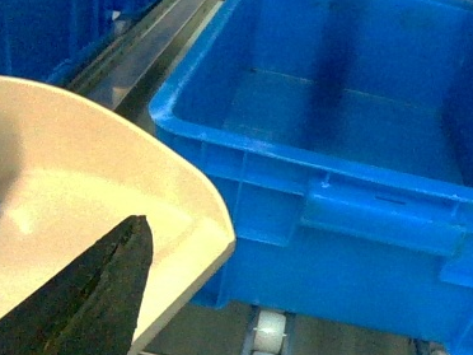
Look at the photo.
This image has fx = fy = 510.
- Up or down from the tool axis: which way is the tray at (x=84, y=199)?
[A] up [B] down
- B
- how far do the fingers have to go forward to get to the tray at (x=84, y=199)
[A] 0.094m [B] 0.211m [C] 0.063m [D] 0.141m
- D
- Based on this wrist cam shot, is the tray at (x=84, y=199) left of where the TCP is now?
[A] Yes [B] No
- A
